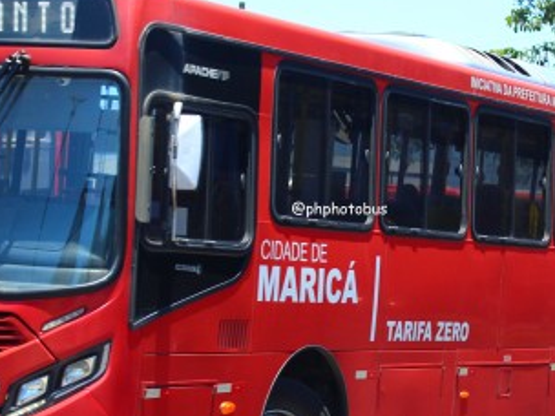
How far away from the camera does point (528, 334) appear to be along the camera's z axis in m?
14.6

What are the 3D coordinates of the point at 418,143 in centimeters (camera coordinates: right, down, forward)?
(98, -45, 1299)

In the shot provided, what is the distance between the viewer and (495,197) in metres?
14.0

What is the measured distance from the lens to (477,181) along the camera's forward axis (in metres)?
13.8

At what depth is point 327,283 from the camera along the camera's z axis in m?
11.9

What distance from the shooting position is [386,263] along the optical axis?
1258 centimetres

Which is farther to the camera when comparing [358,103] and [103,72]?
[358,103]

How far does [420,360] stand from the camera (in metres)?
13.1

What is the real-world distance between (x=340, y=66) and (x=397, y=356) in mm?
2092

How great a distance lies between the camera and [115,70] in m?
10.1

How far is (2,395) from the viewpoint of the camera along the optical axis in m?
9.83

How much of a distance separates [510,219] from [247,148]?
372cm

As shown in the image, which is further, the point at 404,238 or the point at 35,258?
the point at 404,238

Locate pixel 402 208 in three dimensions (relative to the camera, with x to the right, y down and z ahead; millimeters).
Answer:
(852, 6, 12781)

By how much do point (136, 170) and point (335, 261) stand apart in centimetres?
230

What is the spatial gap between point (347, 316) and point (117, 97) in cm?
277

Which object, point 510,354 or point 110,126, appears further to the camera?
point 510,354

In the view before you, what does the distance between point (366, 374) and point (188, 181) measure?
280 cm

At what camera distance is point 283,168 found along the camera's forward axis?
1142 cm

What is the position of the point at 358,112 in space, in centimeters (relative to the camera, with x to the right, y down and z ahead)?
(53, -63, 1226)

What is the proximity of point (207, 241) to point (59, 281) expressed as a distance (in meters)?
1.13
